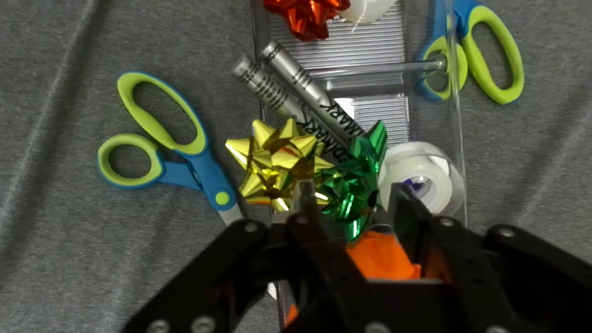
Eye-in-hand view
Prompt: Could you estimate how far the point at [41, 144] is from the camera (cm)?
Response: 25.2

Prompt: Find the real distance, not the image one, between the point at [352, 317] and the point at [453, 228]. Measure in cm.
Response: 6.8

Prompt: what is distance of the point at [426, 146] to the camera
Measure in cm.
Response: 21.9

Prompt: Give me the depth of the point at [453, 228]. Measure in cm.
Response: 12.2

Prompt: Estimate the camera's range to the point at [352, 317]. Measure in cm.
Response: 7.2

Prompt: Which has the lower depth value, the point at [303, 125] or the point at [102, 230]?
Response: point at [303, 125]

